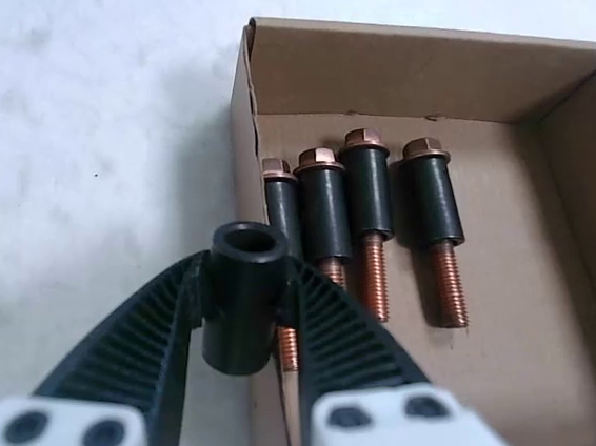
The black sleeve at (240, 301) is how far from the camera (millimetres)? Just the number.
120

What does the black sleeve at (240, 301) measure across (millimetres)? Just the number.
21

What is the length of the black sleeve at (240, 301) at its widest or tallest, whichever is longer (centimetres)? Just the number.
4.2

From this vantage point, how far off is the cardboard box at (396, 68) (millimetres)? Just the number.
192

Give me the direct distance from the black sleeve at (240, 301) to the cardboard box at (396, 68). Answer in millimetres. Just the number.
122

